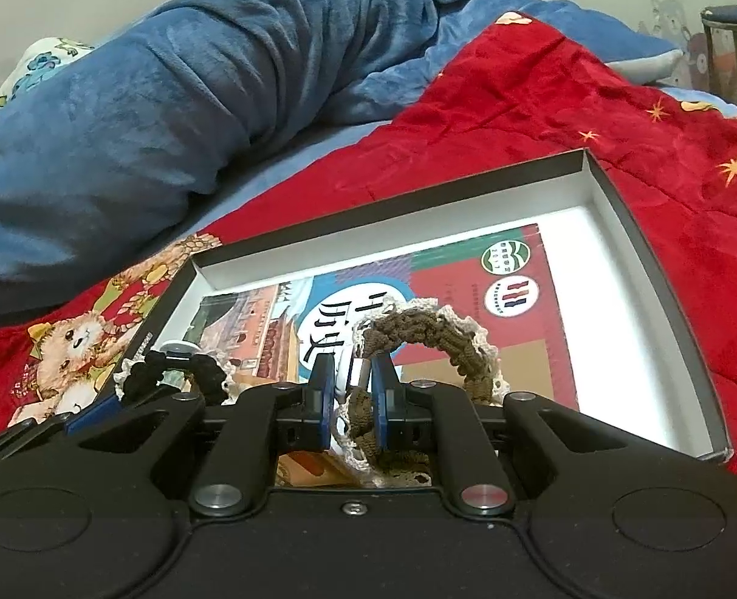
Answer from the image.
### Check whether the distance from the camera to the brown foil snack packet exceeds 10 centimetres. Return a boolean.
I can't tell, because I don't see any brown foil snack packet.

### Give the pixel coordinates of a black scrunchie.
[197, 370]

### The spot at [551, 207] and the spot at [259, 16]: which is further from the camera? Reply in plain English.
Of the spot at [551, 207] and the spot at [259, 16], the more remote from the camera is the spot at [259, 16].

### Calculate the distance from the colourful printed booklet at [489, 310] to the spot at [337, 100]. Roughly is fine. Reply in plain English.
The direct distance between the colourful printed booklet at [489, 310] and the spot at [337, 100] works out to 54 centimetres.

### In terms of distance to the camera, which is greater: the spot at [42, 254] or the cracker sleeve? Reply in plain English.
I don't see the cracker sleeve anywhere in the frame.

